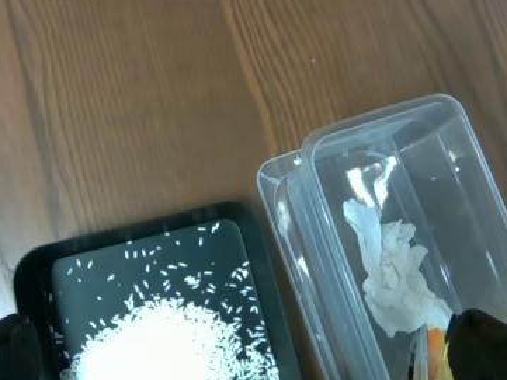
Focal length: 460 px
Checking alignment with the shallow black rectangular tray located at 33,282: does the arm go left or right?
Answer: left
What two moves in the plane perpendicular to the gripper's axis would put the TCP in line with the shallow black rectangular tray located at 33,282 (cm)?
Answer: 16.2 to the left, 15.9 down
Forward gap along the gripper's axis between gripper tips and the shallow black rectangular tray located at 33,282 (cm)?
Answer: 21.2
